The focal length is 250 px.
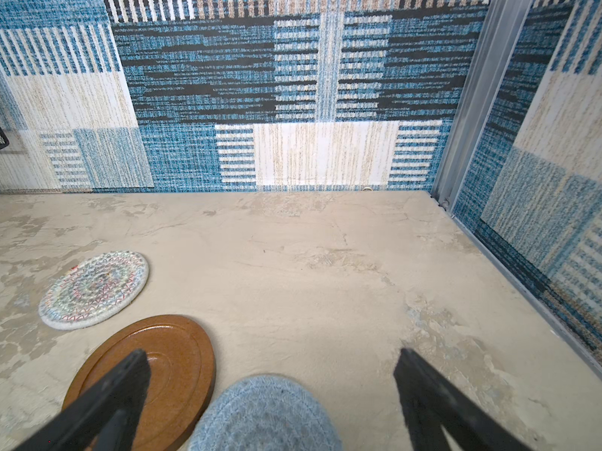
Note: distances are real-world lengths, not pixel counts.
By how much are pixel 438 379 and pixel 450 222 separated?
0.368 meters

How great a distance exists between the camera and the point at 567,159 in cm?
31.6

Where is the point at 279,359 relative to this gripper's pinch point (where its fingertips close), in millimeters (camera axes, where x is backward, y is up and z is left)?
(-124, -58, 7)

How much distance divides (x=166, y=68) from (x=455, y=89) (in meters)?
0.469

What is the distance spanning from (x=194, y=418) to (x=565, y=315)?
0.398 meters

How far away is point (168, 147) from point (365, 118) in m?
0.361

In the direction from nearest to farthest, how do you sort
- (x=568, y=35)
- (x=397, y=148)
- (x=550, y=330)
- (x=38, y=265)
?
(x=550, y=330) → (x=38, y=265) → (x=568, y=35) → (x=397, y=148)

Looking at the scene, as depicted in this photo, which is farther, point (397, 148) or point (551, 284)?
point (397, 148)

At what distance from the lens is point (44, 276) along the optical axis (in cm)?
27.4

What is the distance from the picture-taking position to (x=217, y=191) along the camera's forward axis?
0.504 metres

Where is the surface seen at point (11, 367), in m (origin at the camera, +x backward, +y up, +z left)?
(-0.191, -0.114, 0.247)

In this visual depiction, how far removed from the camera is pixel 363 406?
197 millimetres

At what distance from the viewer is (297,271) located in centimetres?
30.4

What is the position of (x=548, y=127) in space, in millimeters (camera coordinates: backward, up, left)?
(-336, 110, -289)

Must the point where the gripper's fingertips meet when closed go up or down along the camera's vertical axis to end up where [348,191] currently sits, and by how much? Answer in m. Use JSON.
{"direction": "up", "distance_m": 0.106}

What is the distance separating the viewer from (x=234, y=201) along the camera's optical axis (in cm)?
43.1

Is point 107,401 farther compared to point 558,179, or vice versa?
point 558,179

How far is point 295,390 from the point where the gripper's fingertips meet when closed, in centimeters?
12.1

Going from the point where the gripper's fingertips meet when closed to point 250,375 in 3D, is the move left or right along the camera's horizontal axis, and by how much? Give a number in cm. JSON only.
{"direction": "left", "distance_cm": 3.0}

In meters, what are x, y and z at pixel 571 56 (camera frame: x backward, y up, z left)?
(-0.309, 0.172, -0.289)

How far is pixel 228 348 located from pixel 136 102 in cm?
42.3

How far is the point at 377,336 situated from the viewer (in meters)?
0.244

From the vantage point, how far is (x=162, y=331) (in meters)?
0.220

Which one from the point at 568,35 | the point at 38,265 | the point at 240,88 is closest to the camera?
the point at 38,265

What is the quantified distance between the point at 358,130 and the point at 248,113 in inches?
7.67

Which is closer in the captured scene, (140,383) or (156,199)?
(140,383)

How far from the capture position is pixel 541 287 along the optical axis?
0.348 m
